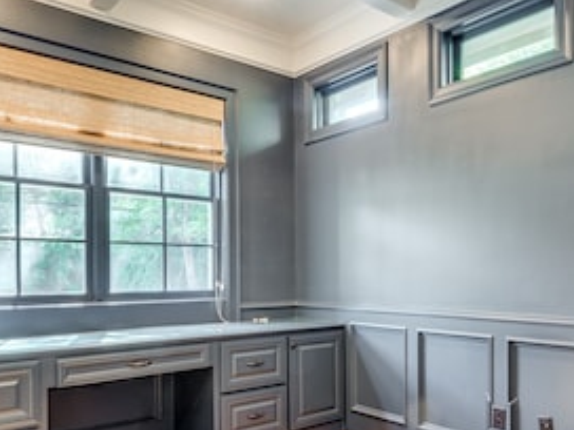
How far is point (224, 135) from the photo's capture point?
13.3 feet

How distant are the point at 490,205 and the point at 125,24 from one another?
8.17ft

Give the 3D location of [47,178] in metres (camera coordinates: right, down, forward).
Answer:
(-1.38, -0.19, 3.38)

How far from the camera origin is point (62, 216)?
342 centimetres

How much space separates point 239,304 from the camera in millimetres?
4006

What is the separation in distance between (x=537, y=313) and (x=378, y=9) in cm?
209

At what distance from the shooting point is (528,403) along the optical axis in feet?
8.73

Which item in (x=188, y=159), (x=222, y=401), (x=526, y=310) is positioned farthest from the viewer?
(x=188, y=159)

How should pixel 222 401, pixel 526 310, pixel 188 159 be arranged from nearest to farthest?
1. pixel 526 310
2. pixel 222 401
3. pixel 188 159

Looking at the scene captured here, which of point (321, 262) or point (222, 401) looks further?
point (321, 262)

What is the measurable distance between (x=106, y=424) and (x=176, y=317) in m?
0.80

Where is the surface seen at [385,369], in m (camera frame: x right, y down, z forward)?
(0.65, 1.03, 3.46)

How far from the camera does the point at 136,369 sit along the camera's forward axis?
2.94 metres

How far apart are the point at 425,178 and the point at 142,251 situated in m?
1.88

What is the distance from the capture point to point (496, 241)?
9.50ft

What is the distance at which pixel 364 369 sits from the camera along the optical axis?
143 inches

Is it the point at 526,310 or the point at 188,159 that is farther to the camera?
the point at 188,159

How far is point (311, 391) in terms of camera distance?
11.8ft

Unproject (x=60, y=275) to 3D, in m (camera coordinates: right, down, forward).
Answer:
(-1.33, 0.38, 3.36)

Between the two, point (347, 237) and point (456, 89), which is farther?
point (347, 237)

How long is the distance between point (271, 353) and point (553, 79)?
7.35 ft

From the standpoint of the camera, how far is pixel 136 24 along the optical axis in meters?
3.70

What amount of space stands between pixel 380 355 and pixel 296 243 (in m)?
1.21
